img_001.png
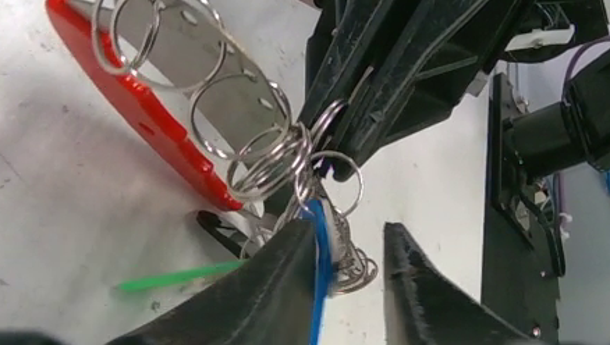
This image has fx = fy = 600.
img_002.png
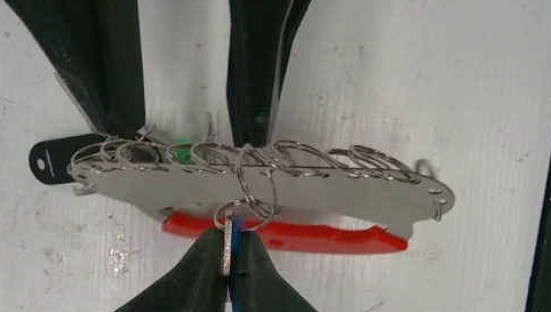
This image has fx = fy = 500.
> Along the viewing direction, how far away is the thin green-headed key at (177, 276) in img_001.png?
23.0 centimetres
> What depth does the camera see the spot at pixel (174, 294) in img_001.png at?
22.7 centimetres
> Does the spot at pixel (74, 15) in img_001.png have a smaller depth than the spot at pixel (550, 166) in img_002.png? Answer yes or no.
Yes
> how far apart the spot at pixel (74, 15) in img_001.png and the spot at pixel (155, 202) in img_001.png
8.9 centimetres
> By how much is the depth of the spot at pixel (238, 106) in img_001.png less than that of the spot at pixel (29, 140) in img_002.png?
9.0 centimetres
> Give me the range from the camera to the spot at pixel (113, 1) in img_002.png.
10.7 centimetres
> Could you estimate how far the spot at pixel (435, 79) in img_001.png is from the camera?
20.3 centimetres
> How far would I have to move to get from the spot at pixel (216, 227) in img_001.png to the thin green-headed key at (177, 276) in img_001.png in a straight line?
2.8 centimetres
